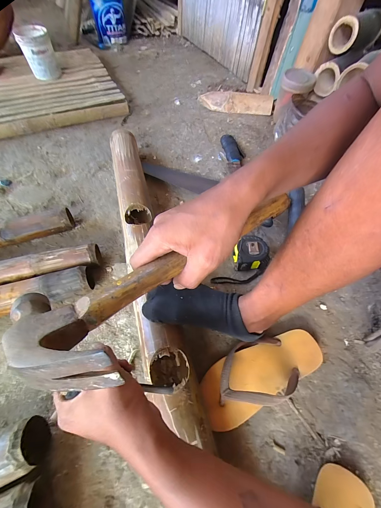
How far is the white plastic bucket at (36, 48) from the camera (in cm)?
83.0
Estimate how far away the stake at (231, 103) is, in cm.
85.2
